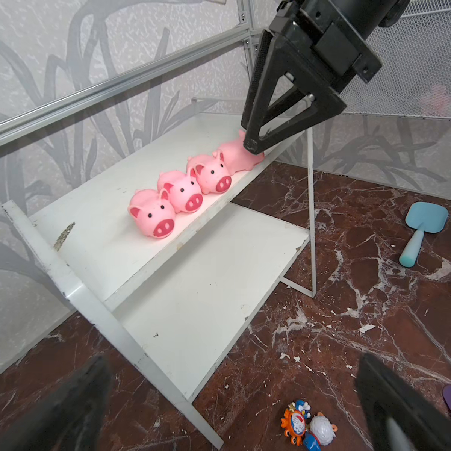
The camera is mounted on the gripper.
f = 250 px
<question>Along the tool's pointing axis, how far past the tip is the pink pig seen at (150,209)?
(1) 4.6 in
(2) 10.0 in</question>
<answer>1</answer>
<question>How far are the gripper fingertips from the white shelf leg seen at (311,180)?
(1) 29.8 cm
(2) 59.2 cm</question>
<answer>1</answer>
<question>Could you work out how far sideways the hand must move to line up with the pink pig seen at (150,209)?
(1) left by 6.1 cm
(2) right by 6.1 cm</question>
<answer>1</answer>
